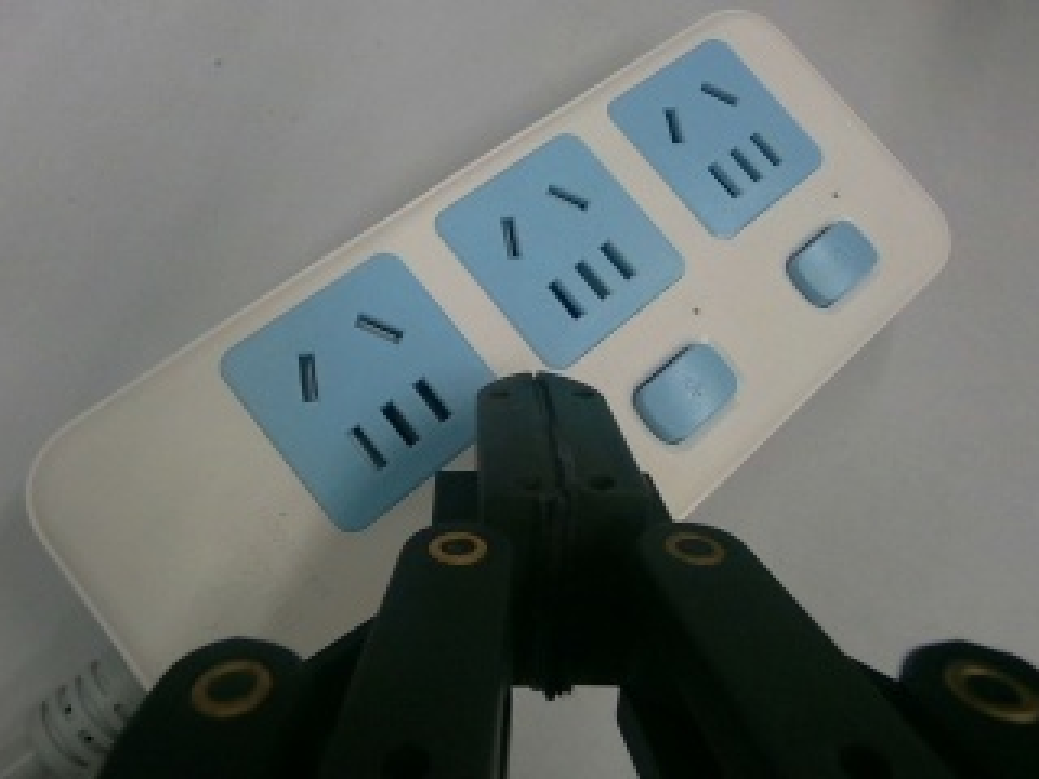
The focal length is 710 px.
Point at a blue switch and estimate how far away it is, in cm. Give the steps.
Pixel: (683, 394)
Opposite edges: (665, 368), (707, 418)
Apparent size = √((707 - 665)² + (418 - 368)²) = 65 px
Physical size ≈ 1.1 cm
Distance = focal length × physical size / apparent size = 710 × 1.1 / 65 = 12.0 cm
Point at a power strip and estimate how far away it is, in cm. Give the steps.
Pixel: (680, 248)
Opposite edges: (114, 635), (881, 147)
Apparent size = √((881 - 114)² + (635 - 147)²) = 909 px
Physical size ≈ 16.3 cm
Distance = focal length × physical size / apparent size = 710 × 16.3 / 909 = 12.7 cm
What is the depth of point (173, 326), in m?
0.139
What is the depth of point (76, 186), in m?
0.143
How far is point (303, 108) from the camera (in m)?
0.156
